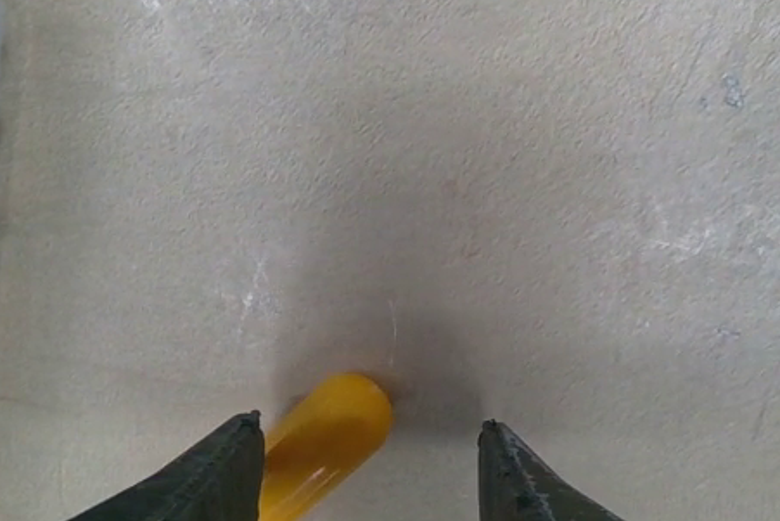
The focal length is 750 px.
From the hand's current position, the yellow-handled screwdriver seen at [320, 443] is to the left.
